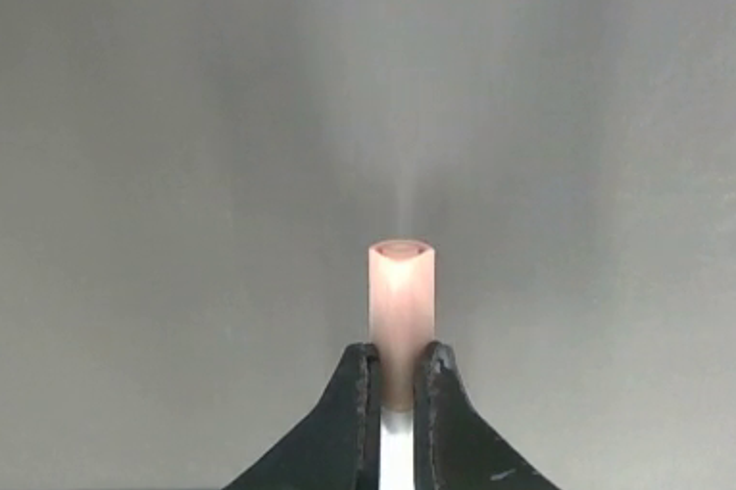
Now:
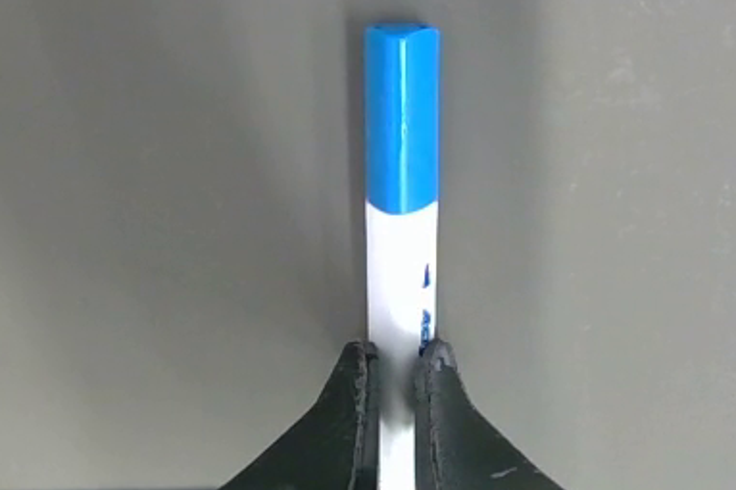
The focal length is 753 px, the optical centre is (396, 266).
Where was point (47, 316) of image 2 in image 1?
out of view
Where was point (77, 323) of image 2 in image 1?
out of view
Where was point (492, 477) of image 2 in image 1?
on the gripper
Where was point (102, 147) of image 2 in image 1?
out of view
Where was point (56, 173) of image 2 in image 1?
out of view
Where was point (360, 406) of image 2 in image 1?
on the gripper
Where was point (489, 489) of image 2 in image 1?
on the gripper
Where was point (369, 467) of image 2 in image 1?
on the gripper
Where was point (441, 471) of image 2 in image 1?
on the gripper
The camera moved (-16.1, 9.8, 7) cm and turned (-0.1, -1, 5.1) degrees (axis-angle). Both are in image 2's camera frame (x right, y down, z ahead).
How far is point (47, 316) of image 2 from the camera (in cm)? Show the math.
Match in image 1: out of view, so can't triangulate
Estimated depth ≈ 15.0 cm
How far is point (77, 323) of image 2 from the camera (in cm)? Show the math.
Match in image 1: out of view, so can't triangulate
Estimated depth ≈ 15.1 cm
